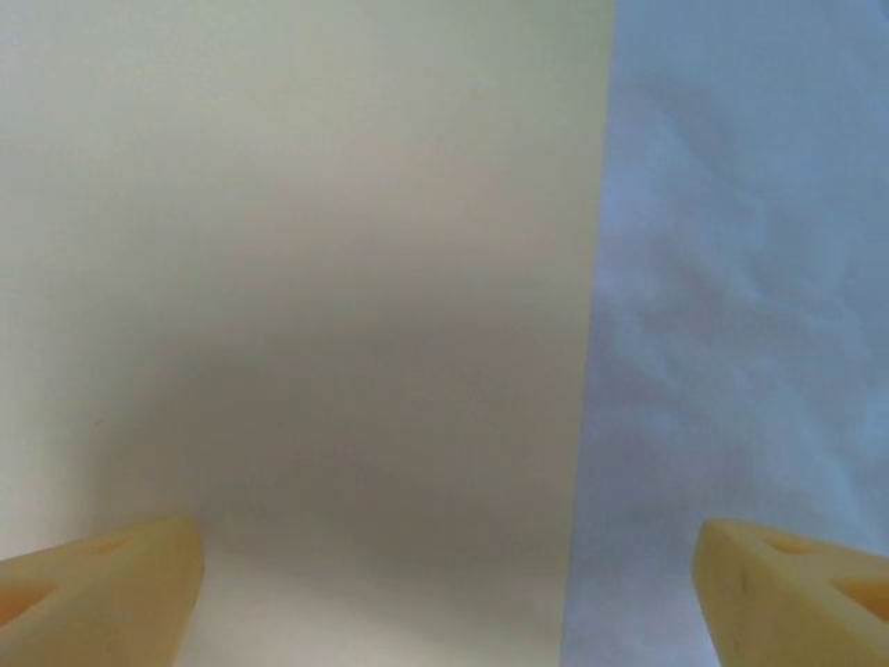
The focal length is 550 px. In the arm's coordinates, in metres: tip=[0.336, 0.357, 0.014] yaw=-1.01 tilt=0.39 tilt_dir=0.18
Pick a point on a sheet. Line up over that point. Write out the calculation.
Sheet: at (306, 250)
Spot straight below the gripper: (442, 527)
Offset right in the picture: about -0.023 m
Offset up in the picture: about 0.050 m
Picture right, in the arm's axes = (cos(yaw), sin(yaw)) = (cos(-1.01), sin(-1.01)) = (0.532, -0.847)
Picture up, in the arm's axes = (-sin(yaw), cos(yaw)) = (0.847, 0.532)
Move = offset right * picture right + offset up * picture up = -0.023 * (0.532, -0.847) + 0.050 * (0.847, 0.532) = (0.030, 0.046) m
Goal = tip + move = (0.336, 0.357) + (0.030, 0.046) = (0.366, 0.403) m
Length of the move = sqrt(0.030^2 + 0.046^2) = 0.055 m
Already lined up (within 0.02 m)? 0.055 >= 0.02, so no
